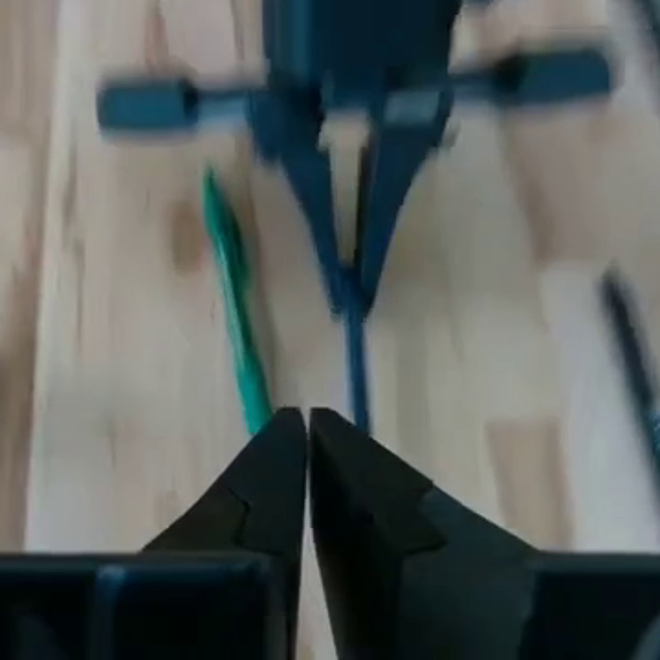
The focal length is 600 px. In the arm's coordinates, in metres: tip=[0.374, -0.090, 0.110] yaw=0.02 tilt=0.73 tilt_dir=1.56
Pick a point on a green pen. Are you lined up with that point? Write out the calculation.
Green pen: pixel (222, 226)
Going straight down, the gripper lands at: (279, 506)
Error right in the picture: about -0.024 m
Error up in the picture: about 0.117 m
Picture right, in the arm's axes = (cos(yaw), sin(yaw)) = (cos(0.02), sin(0.02)) = (1.000, 0.020)
Picture up, in the arm's axes = (-sin(yaw), cos(yaw)) = (-0.020, 1.000)
Move = error right * picture right + error up * picture up = -0.024 * (1.000, 0.020) + 0.117 * (-0.020, 1.000) = (-0.026, 0.117) m
Goal = tip + move = (0.374, -0.090) + (-0.026, 0.117) = (0.348, 0.027) m
Length of the move = sqrt((-0.026)^2 + 0.117^2) = 0.120 m
Lined up (within 0.02 m)? 0.120 >= 0.02, so no
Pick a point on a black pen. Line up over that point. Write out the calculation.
Black pen: pixel (646, 393)
Going straight down, the gripper lands at: (279, 506)
Error right in the picture: about 0.152 m
Error up in the picture: about 0.045 m
Picture right, in the arm's axes = (cos(yaw), sin(yaw)) = (cos(0.02), sin(0.02)) = (1.000, 0.020)
Picture up, in the arm's axes = (-sin(yaw), cos(yaw)) = (-0.020, 1.000)
Move = error right * picture right + error up * picture up = 0.152 * (1.000, 0.020) + 0.045 * (-0.020, 1.000) = (0.151, 0.048) m
Goal = tip + move = (0.374, -0.090) + (0.151, 0.048) = (0.525, -0.042) m
Length of the move = sqrt(0.151^2 + 0.048^2) = 0.158 m
Already lined up (within 0.02 m)? 0.158 >= 0.02, so no
